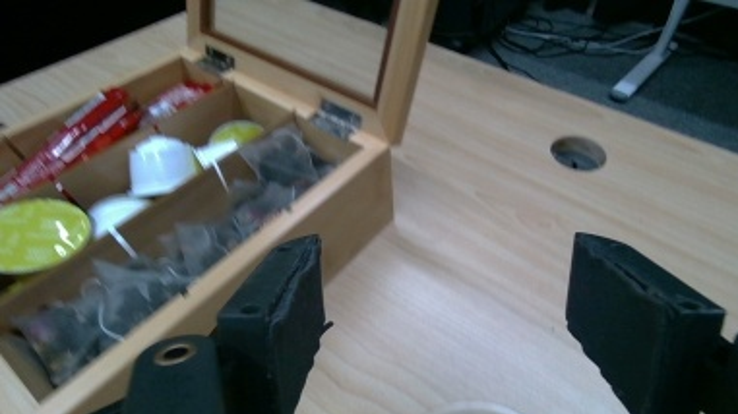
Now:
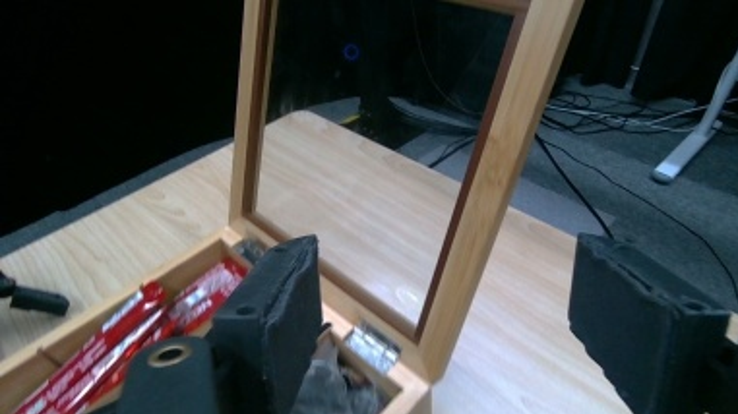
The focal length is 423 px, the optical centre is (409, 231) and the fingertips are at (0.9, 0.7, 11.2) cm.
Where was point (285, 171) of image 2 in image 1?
out of view
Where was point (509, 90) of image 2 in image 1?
out of view
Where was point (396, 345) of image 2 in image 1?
[356, 114]
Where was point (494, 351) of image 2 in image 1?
[452, 161]
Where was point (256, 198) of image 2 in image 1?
[213, 17]
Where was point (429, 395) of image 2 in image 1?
[388, 153]
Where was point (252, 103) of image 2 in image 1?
out of view
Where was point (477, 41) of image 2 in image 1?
out of view
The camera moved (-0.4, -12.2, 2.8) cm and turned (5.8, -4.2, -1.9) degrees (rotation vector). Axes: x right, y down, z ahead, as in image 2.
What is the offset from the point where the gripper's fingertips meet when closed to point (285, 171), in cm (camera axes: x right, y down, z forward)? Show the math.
In image 1: out of view, so can't triangulate
Depth by eye ≈ 31.8 cm
Right of the camera = (x - centre x) * depth / focal length = (285 - 409) * 31.8 / 423 = -9.3 cm
Down from the camera = (y - centre y) * depth / focal length = (171 - 231) * 31.8 / 423 = -4.5 cm
From the fingertips = (right, down, depth) - fingertips = (-9.3, -4.5, 31.8) - (0.9, 0.7, 11.2) = (-10.2, -5.2, 20.6) cm
Would closing now pinch that exact spot? no
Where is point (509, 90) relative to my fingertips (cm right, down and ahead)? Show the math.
In image 1: out of view, so can't triangulate
Depth by eye ≈ 19.3 cm
Right of the camera = (x - centre x) * depth / focal length = (509 - 409) * 19.3 / 423 = 4.6 cm
Down from the camera = (y - centre y) * depth / focal length = (90 - 231) * 19.3 / 423 = -6.4 cm
From the fingertips = (right, down, depth) - fingertips = (4.6, -6.4, 19.3) - (0.9, 0.7, 11.2) = (3.7, -7.1, 8.1) cm
Would closing now pinch that exact spot? no
